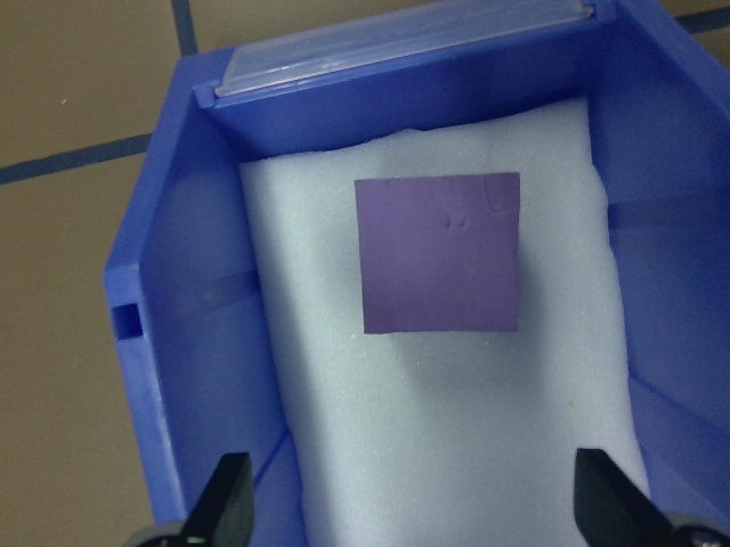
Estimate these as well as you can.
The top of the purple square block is 93mm above the floor.
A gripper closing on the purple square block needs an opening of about 57mm.
